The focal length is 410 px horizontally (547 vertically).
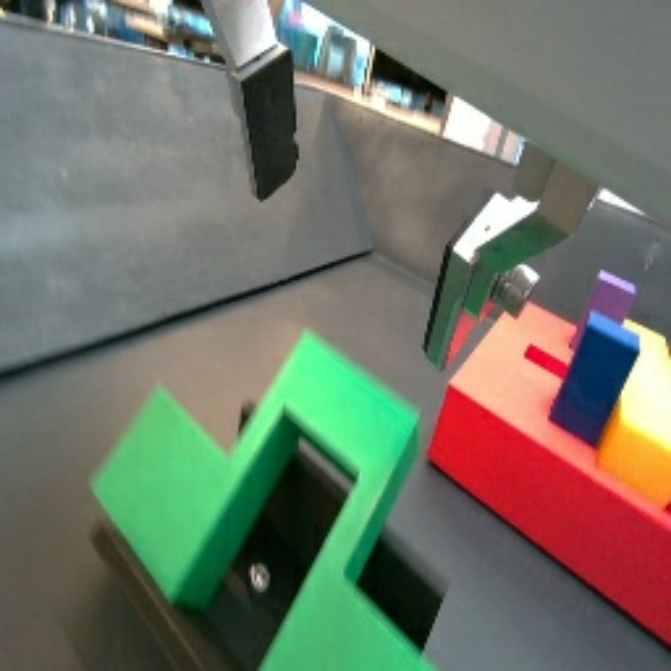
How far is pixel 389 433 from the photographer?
0.540ft

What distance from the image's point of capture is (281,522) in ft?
0.709

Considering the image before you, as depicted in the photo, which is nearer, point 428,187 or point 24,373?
point 24,373

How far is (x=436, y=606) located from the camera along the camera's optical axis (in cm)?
16.7

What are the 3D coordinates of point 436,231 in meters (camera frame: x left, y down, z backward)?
(-0.153, -0.109, -0.578)

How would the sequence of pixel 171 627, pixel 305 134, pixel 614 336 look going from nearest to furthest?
1. pixel 171 627
2. pixel 614 336
3. pixel 305 134

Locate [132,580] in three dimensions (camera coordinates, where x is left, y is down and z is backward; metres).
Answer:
(0.073, 0.069, -0.152)

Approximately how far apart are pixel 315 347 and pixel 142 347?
0.194m

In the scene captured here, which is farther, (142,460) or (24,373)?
(24,373)

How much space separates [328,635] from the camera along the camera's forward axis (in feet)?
0.463

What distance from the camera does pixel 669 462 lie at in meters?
0.231

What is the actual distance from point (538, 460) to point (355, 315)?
0.776 ft

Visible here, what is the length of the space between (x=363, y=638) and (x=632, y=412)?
0.209 meters

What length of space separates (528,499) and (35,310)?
34.3 cm

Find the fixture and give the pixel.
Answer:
(315,564)

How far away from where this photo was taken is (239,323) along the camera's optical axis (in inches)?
15.08

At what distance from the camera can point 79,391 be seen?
27.0 centimetres

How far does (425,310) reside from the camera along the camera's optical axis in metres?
0.516
